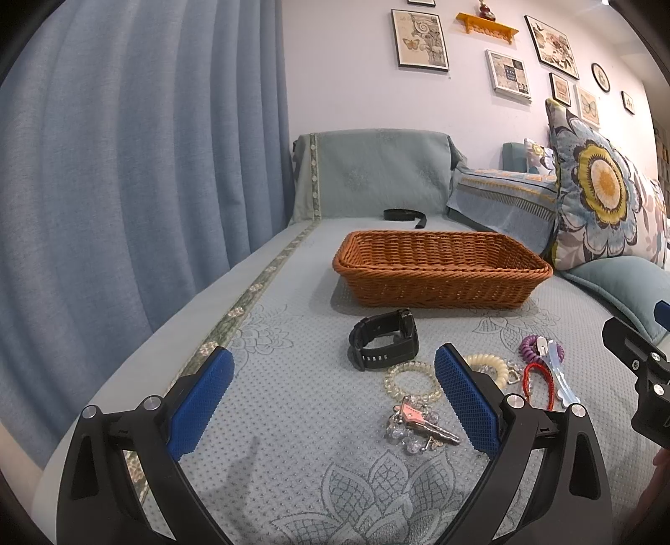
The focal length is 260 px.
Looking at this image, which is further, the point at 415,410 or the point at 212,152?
the point at 212,152

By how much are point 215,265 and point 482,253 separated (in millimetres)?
645

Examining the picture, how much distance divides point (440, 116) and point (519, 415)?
5.095 feet

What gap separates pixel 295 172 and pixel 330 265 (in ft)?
3.00

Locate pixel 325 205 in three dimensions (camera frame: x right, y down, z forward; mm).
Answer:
(-41, -341, 1191)

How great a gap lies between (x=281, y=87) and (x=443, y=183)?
0.99 meters

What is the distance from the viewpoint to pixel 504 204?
66.1 cm

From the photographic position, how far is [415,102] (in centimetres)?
114.7

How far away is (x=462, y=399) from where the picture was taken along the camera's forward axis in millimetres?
80

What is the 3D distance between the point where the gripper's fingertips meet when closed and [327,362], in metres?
0.12

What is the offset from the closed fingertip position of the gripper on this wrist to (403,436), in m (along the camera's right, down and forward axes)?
(0.048, 0.076, 0.020)

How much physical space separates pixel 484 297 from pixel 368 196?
96.9cm

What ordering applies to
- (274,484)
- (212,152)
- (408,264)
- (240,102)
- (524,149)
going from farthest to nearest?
(524,149) > (240,102) > (212,152) > (408,264) > (274,484)

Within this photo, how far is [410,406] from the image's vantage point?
16.3 centimetres

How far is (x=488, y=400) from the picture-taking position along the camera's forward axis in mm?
66

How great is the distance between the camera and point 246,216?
0.84 metres

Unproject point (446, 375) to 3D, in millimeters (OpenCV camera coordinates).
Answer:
(48, 42, 98)

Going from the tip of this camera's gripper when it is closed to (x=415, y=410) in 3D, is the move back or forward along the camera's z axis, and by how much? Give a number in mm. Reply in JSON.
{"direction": "forward", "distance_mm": 28}

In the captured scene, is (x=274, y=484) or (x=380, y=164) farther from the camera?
(x=380, y=164)

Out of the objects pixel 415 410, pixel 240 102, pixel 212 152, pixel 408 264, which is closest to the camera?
pixel 415 410

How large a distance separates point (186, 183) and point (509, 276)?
0.69 metres

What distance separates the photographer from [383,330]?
0.27 m

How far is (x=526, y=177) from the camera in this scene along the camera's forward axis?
1.937 ft

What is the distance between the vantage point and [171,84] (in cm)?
36.1

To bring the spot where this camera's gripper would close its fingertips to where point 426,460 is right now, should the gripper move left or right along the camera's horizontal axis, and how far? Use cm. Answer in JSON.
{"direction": "right", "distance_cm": 6.0}

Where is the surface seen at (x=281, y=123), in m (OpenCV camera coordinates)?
(-0.278, -0.803, 1.160)

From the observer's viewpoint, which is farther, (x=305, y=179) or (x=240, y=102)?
(x=305, y=179)
